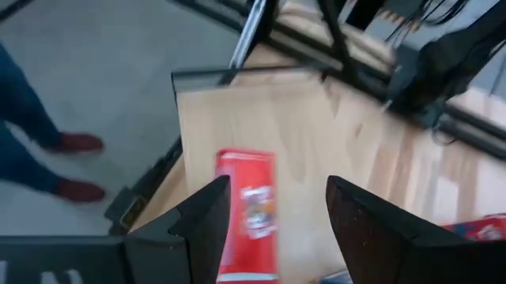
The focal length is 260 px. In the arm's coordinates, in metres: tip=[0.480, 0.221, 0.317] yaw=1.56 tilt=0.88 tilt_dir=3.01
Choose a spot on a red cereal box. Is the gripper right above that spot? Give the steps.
Red cereal box: at (248, 264)
Going straight down, the gripper lands at: (260, 217)
Offset right in the picture ≈ -0.007 m
Offset up in the picture ≈ -0.027 m
Picture right, in the arm's axes = (cos(yaw), sin(yaw)) = (cos(1.56), sin(1.56)) = (0.011, 1.000)
Picture up, in the arm's axes = (-sin(yaw), cos(yaw)) = (-1.000, 0.011)
Move = offset right * picture right + offset up * picture up = -0.007 * (0.011, 1.000) + (-0.027) * (-1.000, 0.011) = (0.027, -0.007) m
Target = tip + move = (0.480, 0.221) + (0.027, -0.007) = (0.507, 0.214) m
Distance to move = sqrt(0.027^2 + (-0.007)^2) = 0.028 m
Lined up (within 0.02 m)? 0.028 >= 0.02, so no
